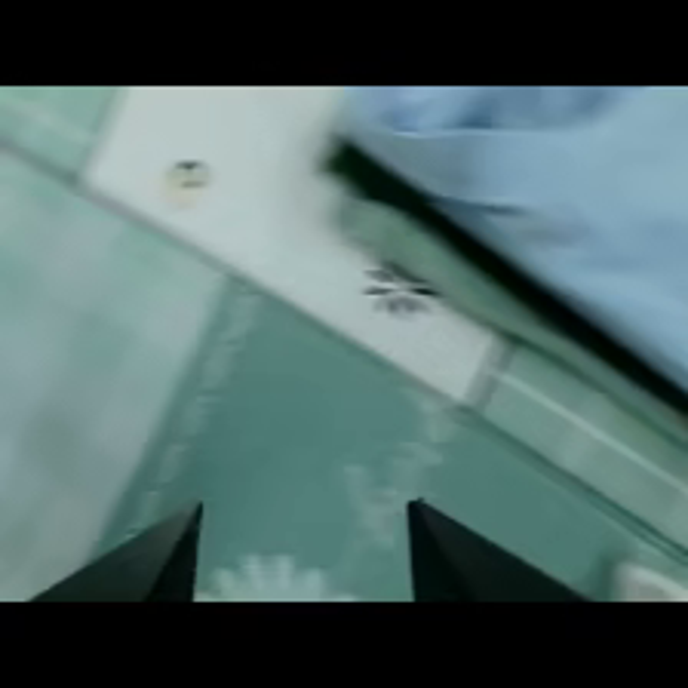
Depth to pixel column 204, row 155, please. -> About 44.2cm.
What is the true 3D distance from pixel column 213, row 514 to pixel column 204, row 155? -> About 22.2cm.
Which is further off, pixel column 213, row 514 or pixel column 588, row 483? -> Pixel column 213, row 514.
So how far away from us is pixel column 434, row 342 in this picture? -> About 38.0cm.
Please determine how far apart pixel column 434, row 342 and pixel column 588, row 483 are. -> About 10.5cm.
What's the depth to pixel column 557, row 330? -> About 35.7cm.
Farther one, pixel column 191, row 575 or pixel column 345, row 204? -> Pixel column 345, row 204.
